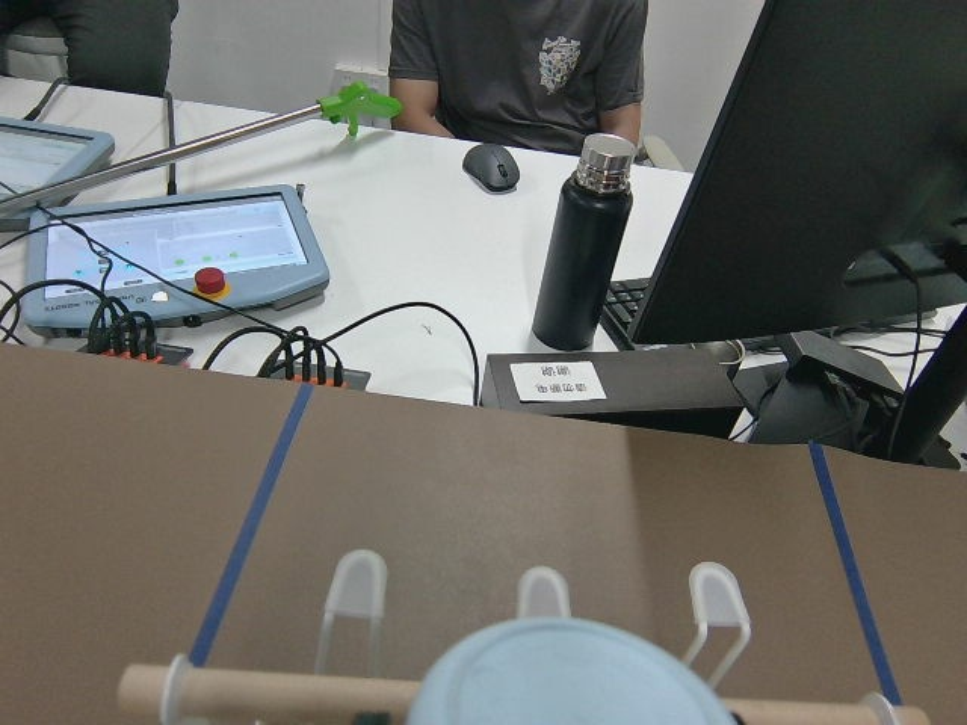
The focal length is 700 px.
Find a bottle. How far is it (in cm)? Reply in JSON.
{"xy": [596, 195], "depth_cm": 65.3}
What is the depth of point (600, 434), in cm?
53.8
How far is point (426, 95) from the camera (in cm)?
128.1
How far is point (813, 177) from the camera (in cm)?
48.6
